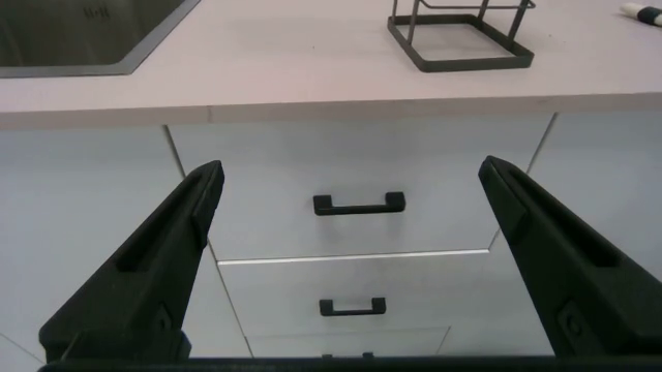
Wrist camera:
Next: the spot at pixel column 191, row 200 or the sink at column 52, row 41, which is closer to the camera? the spot at pixel column 191, row 200
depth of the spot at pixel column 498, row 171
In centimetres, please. about 11.7 centimetres
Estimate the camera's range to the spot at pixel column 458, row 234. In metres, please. about 0.422 metres
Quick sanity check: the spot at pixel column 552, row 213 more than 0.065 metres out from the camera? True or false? true
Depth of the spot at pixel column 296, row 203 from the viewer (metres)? about 0.367 metres
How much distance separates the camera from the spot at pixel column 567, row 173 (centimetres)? about 36.1 centimetres
